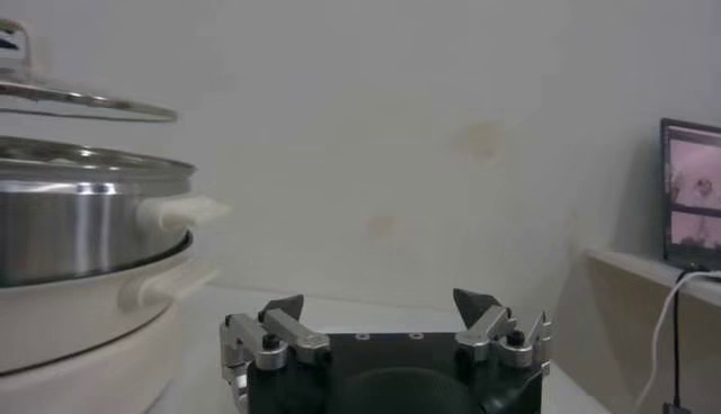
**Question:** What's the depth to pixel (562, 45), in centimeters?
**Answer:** 65.9 centimeters

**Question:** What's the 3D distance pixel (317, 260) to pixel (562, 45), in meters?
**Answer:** 0.584 meters

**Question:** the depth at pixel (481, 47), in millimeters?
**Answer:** 645 millimeters

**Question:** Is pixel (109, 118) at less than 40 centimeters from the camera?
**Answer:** no

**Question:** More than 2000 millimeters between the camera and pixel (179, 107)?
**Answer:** no

